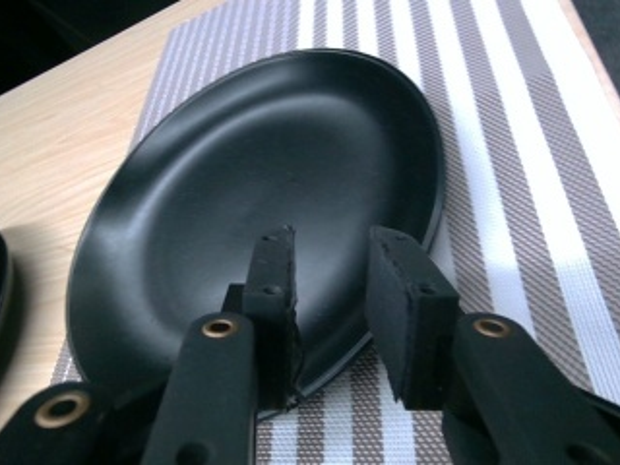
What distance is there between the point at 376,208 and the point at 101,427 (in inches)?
5.99

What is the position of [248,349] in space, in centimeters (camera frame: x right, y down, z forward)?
(-1.0, 1.8, 6.6)

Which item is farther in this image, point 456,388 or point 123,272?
point 123,272

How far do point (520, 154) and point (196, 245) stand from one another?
165 mm

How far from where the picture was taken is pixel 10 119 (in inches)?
19.85

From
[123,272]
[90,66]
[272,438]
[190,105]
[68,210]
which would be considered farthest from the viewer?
[90,66]

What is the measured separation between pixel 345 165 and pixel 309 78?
0.211ft

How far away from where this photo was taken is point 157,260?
0.237 metres

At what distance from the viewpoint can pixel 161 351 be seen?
200mm

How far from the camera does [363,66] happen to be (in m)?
0.216

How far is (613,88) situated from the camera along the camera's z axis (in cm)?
18.1

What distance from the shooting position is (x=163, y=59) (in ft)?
1.287

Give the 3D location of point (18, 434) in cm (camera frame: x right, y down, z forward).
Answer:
(-3.8, 2.6, 5.3)

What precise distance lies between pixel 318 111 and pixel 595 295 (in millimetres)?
157

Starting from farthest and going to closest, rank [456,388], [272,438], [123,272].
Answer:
[123,272], [272,438], [456,388]

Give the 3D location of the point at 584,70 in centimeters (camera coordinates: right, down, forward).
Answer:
(12.2, -7.2, 19.1)

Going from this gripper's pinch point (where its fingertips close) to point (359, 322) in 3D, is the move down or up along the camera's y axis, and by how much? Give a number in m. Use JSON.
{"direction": "down", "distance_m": 0.028}

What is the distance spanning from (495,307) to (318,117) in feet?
0.444

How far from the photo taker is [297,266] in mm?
201

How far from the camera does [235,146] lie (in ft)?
0.838

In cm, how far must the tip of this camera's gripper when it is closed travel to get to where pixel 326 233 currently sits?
8.9

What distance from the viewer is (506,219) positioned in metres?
0.172

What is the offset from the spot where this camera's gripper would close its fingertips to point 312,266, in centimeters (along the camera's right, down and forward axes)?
(-0.3, 0.9, 8.4)

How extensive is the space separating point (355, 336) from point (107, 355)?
0.126 meters

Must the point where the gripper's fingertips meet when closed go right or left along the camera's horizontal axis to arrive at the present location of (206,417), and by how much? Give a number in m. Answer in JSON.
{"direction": "left", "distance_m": 0.017}

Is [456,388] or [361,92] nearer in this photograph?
[456,388]

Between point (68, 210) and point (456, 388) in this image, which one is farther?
point (68, 210)
